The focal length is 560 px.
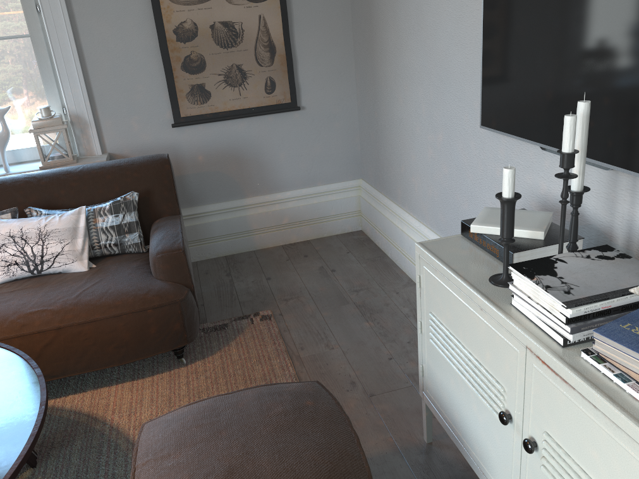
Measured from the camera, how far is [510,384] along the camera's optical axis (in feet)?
4.28

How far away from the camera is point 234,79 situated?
333 centimetres

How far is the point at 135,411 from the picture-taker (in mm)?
2269

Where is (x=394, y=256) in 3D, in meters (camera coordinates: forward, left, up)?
(3.34, -0.45, -0.10)

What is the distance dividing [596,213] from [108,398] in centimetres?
200

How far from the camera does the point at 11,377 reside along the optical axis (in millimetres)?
1717

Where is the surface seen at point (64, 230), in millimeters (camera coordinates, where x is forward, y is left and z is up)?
(2525, 1151, 41)

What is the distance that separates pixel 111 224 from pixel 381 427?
5.10ft

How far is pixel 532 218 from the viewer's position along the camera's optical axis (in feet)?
5.28

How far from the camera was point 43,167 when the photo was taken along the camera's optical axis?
10.1 feet

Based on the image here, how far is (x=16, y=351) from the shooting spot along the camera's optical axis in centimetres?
185

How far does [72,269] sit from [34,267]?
6.1 inches

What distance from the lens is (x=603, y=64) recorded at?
1.48 m

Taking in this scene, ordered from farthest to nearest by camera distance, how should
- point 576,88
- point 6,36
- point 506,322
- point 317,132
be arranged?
point 317,132
point 6,36
point 576,88
point 506,322

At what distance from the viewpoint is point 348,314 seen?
2844 millimetres

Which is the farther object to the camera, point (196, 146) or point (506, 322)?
point (196, 146)

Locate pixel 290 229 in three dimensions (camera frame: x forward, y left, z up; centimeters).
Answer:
(376, 20, 7)

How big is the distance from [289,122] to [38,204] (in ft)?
5.06

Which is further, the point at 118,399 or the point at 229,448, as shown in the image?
the point at 118,399

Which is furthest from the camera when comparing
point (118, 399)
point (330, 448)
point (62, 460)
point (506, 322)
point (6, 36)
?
point (6, 36)

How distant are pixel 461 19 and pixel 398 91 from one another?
29.7 inches

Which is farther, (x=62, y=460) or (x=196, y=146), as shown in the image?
(x=196, y=146)

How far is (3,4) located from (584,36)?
2.89 meters
